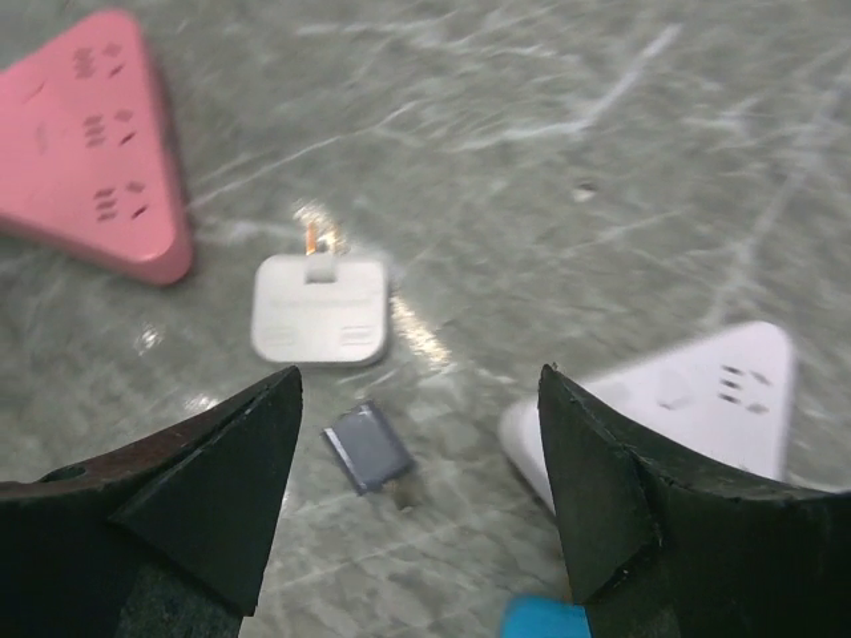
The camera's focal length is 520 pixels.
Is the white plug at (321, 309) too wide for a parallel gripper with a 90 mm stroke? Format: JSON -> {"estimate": false}
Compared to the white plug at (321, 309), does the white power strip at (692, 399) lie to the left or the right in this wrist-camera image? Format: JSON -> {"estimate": "right"}
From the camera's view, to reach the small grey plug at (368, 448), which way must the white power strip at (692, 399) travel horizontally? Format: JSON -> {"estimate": "left"}
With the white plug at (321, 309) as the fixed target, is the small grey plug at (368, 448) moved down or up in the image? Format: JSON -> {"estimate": "up"}
